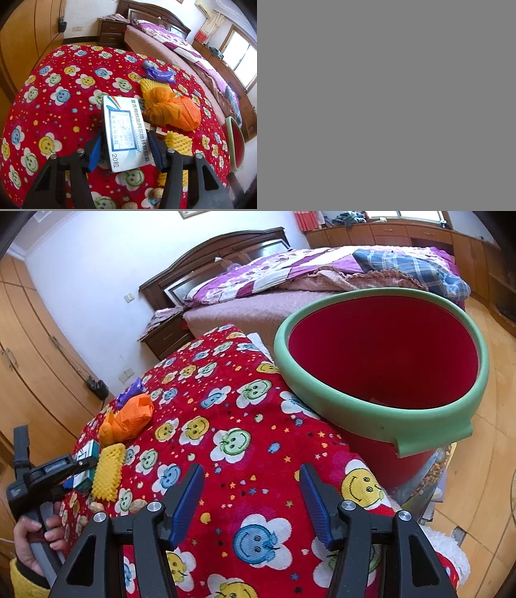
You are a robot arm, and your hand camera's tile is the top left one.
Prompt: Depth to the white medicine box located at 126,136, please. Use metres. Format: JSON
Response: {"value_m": 0.102}

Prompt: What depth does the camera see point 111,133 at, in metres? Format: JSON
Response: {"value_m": 0.097}

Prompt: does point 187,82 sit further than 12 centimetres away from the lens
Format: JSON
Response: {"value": true}

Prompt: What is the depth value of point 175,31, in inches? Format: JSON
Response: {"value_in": 67.1}

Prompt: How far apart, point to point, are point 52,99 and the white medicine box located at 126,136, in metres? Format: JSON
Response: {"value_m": 0.139}

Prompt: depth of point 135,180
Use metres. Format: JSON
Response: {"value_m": 0.100}

